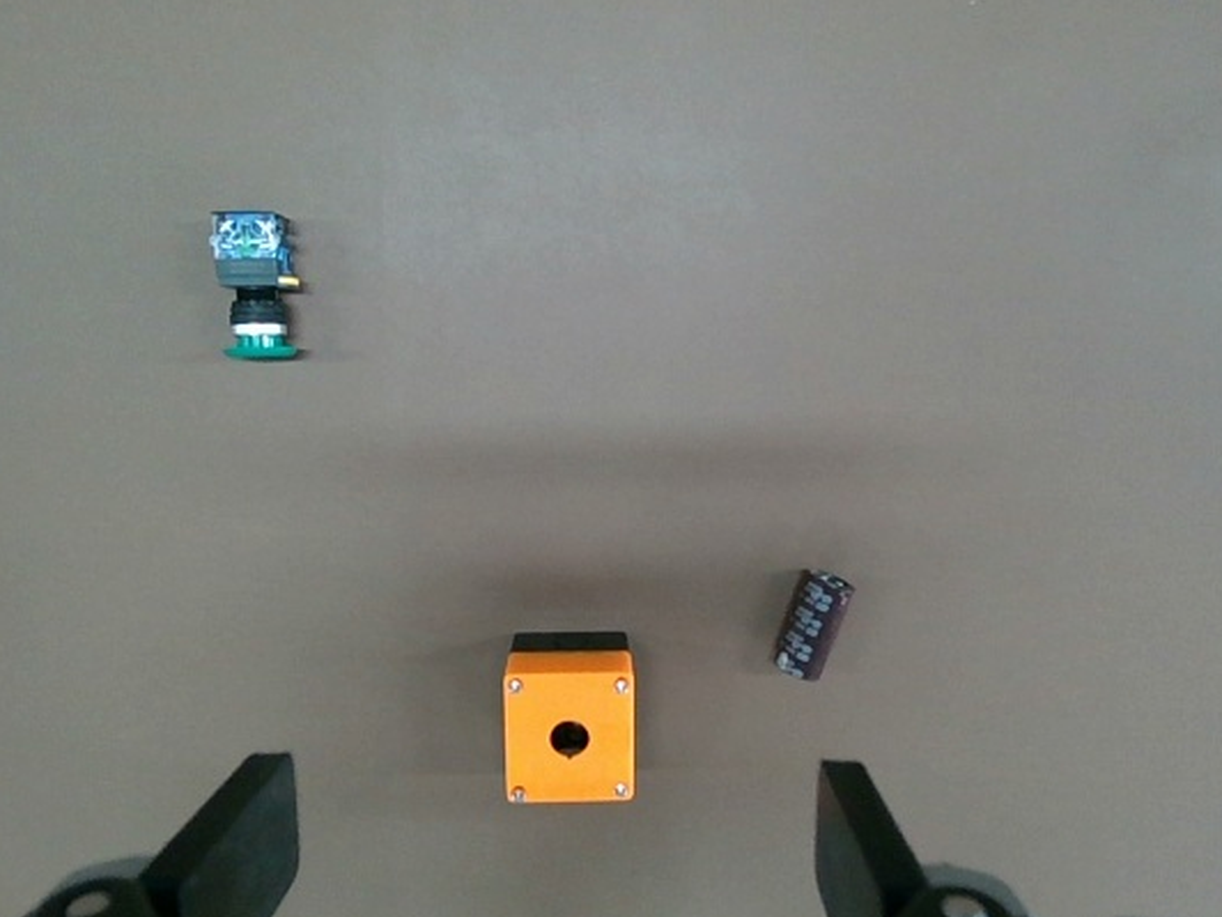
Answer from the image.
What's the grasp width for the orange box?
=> about 7.1 cm
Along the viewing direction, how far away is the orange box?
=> about 49.0 cm
